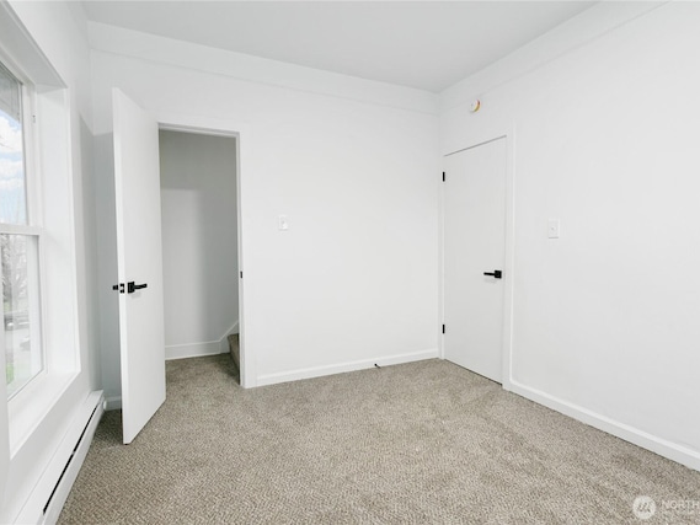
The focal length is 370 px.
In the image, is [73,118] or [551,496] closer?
[551,496]

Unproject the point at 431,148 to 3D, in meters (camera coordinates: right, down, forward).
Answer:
(0.76, -1.07, 3.43)

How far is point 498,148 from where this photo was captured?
9.19 ft

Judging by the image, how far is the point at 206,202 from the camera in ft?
12.2

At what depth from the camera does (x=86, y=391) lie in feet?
6.96

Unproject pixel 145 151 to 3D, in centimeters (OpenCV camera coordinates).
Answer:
(-127, -69, 230)

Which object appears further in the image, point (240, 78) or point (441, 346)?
point (441, 346)

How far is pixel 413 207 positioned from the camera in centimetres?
340

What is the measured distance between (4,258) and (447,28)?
2.70m

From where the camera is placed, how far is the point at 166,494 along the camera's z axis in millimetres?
1609

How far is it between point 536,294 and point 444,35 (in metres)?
1.88

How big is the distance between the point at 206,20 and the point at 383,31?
44.5 inches

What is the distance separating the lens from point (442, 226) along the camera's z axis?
3.45m

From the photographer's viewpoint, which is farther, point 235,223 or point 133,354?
point 235,223

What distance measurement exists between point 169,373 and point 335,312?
59.7 inches

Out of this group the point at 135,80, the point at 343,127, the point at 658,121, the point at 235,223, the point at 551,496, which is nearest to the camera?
the point at 551,496

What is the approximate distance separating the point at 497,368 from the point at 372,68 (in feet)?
8.51

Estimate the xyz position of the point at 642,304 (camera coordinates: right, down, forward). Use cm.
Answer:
(158, 23, 198)

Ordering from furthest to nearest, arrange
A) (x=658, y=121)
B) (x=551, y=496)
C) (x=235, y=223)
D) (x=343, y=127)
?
(x=235, y=223) > (x=343, y=127) > (x=658, y=121) > (x=551, y=496)

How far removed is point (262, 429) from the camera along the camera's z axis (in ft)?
7.17

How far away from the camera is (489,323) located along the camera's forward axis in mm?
2978

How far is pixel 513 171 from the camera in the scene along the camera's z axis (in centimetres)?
267

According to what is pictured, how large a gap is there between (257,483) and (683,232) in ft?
7.80
